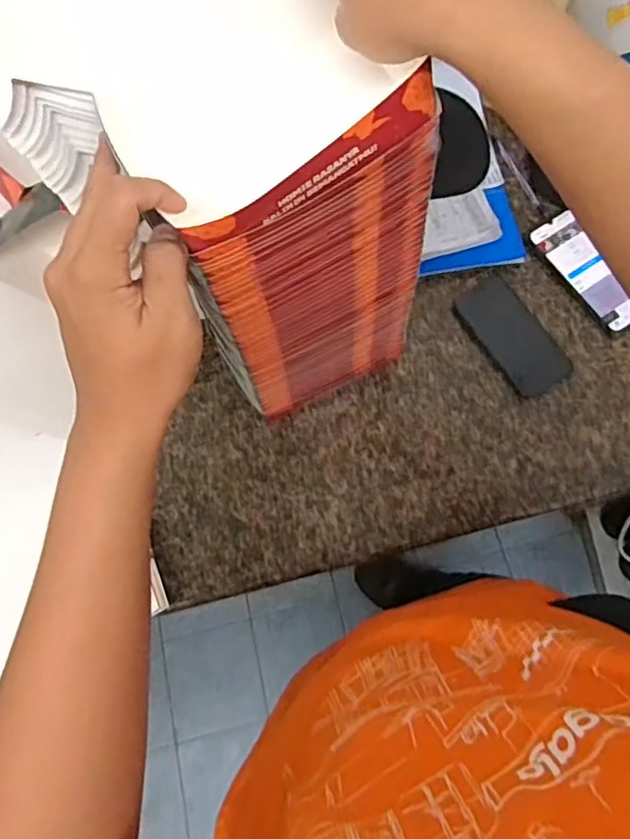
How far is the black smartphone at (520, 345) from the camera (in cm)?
77.2
